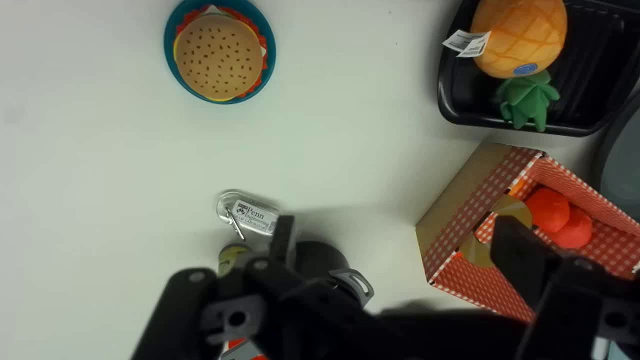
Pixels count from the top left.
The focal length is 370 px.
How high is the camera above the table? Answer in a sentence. The lens's height over the table is 37.8 centimeters.
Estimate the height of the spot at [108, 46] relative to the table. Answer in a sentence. The spot at [108, 46] is 0.0 centimeters above the table.
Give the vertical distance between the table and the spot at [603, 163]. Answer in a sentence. Measured up from the table, the spot at [603, 163] is at 2.9 centimeters.
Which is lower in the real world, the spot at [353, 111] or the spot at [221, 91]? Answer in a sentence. Of the spot at [353, 111] and the spot at [221, 91], the spot at [353, 111] is lower.
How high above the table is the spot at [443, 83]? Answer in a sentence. Relative to the table, the height of the spot at [443, 83] is 2.9 centimeters.
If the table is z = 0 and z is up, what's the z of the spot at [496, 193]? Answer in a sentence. Measured up from the table, the spot at [496, 193] is at 9.2 centimeters.
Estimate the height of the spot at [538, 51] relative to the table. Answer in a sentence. The spot at [538, 51] is 9.8 centimeters above the table.
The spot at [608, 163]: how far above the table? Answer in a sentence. The spot at [608, 163] is 2.9 centimeters above the table.
